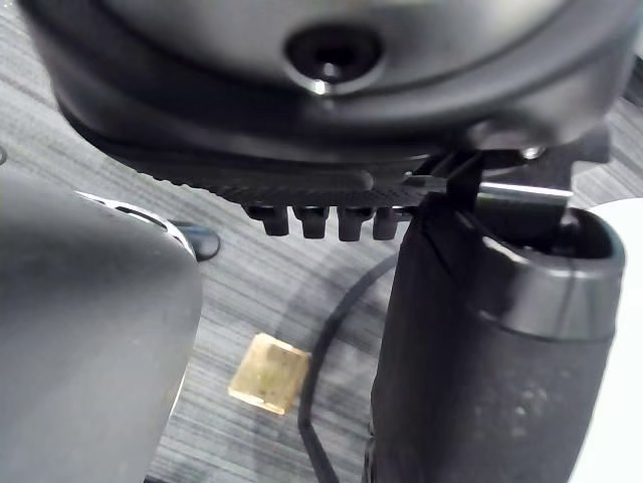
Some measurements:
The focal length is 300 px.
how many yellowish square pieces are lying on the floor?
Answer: just one
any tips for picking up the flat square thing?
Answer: grip it gently by two opposite edges, since it's lying flat and looks thin.
In this picture, how far from the camera is the surface at (239,443), in inches? Tell me briefly.
Answer: The surface at (239,443) sits about 22.6 inches away.
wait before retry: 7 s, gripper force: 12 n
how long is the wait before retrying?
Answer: 7 seconds
From this vantage point, how far off is the small yellowish square plate seen at (268,374), in inches? Tell me briefly.
Answer: Looks like 23.4 inches.
depth of the surface at (261,466)
In inches, please. Tell me briefly.
Answer: Depth: 23.0 inches.
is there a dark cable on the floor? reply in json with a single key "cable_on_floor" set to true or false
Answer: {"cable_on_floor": true}
